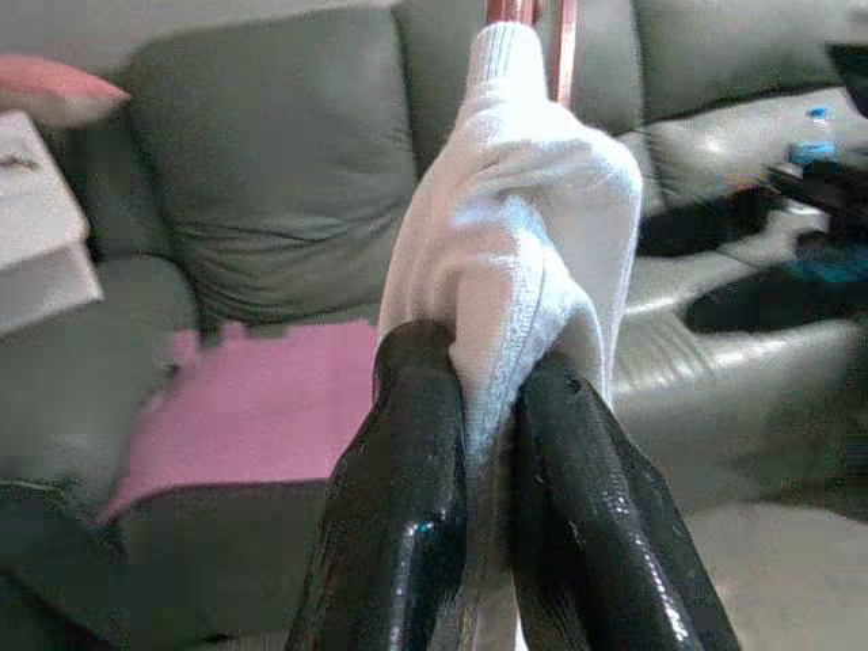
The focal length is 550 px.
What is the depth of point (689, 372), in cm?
78.7
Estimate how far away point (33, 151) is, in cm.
79.6
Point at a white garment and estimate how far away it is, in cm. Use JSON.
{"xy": [525, 186], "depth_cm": 8.7}
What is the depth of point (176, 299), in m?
0.980
